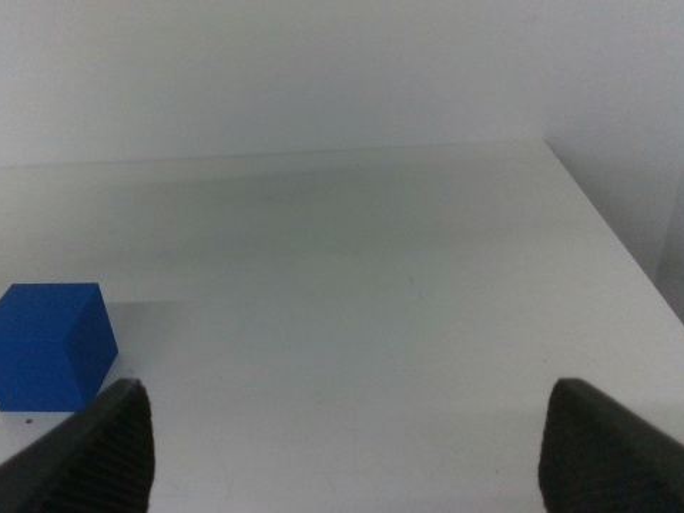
Depth of point (319, 197) from the viewer?
[a] 54.7 cm [b] 107.9 cm [c] 213.0 cm [d] 27.7 cm
=> a
Depth of the blue cube at (44, 346) from the viewer?
[a] 15.1 cm [b] 128.5 cm [c] 62.9 cm [d] 30.8 cm
=> d
Depth of point (679, 339) from the viewer?
[a] 26.5 cm [b] 75.4 cm [c] 37.5 cm [d] 53.2 cm
=> c
